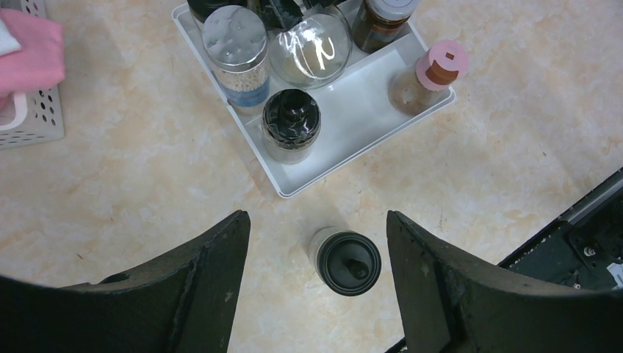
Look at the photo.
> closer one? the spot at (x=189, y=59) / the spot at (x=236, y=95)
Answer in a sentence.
Between the spot at (x=189, y=59) and the spot at (x=236, y=95), the one more in the foreground is the spot at (x=236, y=95).
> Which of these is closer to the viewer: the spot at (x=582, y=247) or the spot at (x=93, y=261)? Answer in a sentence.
Between the spot at (x=93, y=261) and the spot at (x=582, y=247), the nearer to the camera turns out to be the spot at (x=93, y=261).
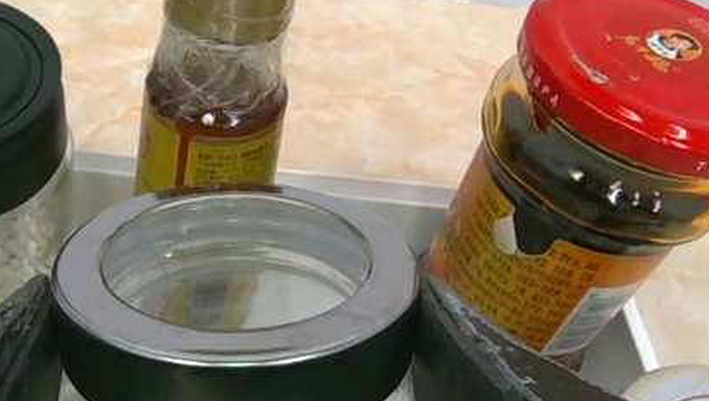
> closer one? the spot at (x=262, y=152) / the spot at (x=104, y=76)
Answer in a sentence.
Between the spot at (x=262, y=152) and the spot at (x=104, y=76), the one more in the foreground is the spot at (x=262, y=152).
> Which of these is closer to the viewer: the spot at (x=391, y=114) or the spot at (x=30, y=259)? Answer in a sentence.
Between the spot at (x=30, y=259) and the spot at (x=391, y=114), the nearer to the camera turns out to be the spot at (x=30, y=259).
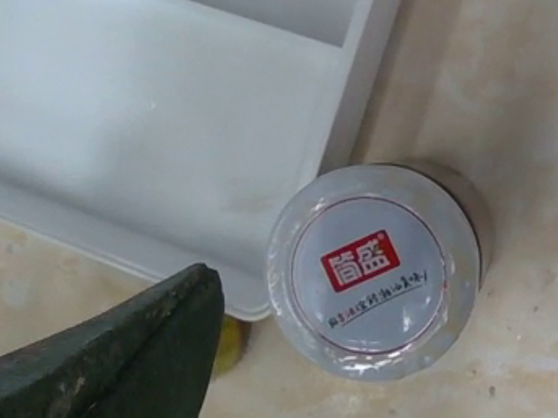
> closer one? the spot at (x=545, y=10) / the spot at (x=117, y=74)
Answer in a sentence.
Between the spot at (x=545, y=10) and the spot at (x=117, y=74), the one more in the foreground is the spot at (x=545, y=10).
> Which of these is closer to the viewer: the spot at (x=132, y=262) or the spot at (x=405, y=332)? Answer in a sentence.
Between the spot at (x=405, y=332) and the spot at (x=132, y=262), the nearer to the camera turns out to be the spot at (x=405, y=332).
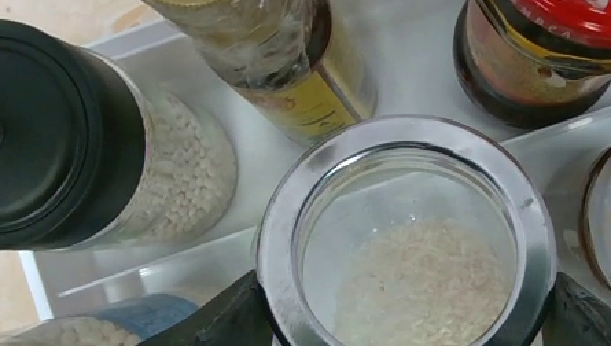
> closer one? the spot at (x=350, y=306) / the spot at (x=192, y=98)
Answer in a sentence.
Between the spot at (x=350, y=306) and the spot at (x=192, y=98), the one more in the foreground is the spot at (x=350, y=306).
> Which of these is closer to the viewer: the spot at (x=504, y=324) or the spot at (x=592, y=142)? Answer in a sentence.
Between the spot at (x=592, y=142) and the spot at (x=504, y=324), the nearer to the camera turns out to be the spot at (x=504, y=324).
